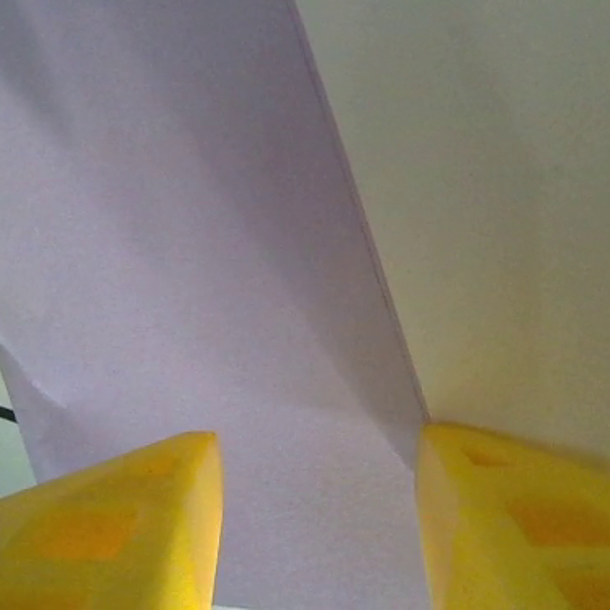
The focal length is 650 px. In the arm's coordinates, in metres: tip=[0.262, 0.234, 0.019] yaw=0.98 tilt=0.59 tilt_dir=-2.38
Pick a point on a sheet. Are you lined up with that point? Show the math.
Sheet: at (139, 185)
Where the gripper would land: (346, 431)
Gap right in the image ≈ -0.038 m
Gap up in the image ≈ 0.035 m
Image right, in the arm's axes = (cos(yaw), sin(yaw)) = (cos(0.98), sin(0.98)) = (0.557, 0.830)
Image up, in the arm's axes = (-sin(yaw), cos(yaw)) = (-0.830, 0.557)
Move = gap right × image right + gap up × image up = -0.038 × (0.557, 0.830) + 0.035 × (-0.830, 0.557) = (-0.050, -0.012) m
New position = tip + move = (0.262, 0.234) + (-0.050, -0.012) = (0.212, 0.222) m
Length of the move = √((-0.050)² + (-0.012)²) = 0.051 m
Lined up (within 0.02 m)? 0.051 ≥ 0.02, so no
